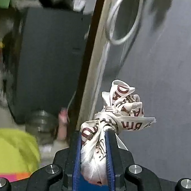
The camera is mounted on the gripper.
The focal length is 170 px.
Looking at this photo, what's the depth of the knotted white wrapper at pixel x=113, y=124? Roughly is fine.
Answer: 127 millimeters.
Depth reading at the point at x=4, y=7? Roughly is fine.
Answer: 1398 millimeters.
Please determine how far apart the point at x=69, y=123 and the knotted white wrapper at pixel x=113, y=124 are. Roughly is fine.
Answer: 1015 millimeters.
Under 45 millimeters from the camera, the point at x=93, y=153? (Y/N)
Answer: N.
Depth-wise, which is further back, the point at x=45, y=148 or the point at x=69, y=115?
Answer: The point at x=69, y=115.
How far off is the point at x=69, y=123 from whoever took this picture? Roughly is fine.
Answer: 1112 millimeters.
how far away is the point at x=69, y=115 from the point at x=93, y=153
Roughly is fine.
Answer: 1125 millimeters.
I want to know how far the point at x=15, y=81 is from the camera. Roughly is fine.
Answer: 1087 millimeters.
